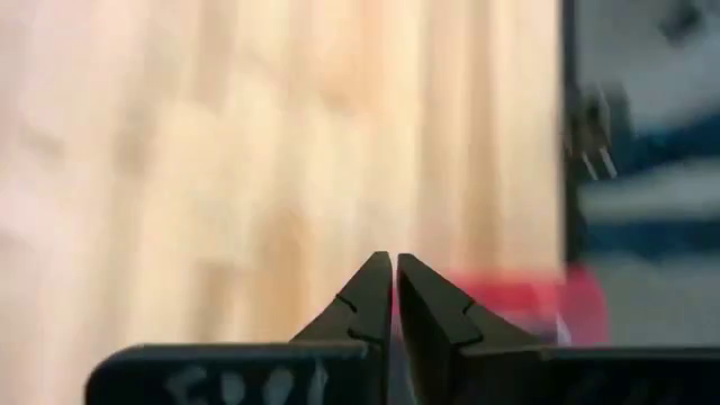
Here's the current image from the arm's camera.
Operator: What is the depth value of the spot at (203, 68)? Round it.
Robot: About 30 centimetres.
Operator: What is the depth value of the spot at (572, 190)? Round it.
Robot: About 34 centimetres.
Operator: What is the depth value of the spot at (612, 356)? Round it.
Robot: About 3 centimetres.
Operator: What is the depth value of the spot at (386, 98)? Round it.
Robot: About 32 centimetres.
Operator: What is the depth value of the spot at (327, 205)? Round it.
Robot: About 31 centimetres.
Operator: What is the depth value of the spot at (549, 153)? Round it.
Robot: About 34 centimetres.
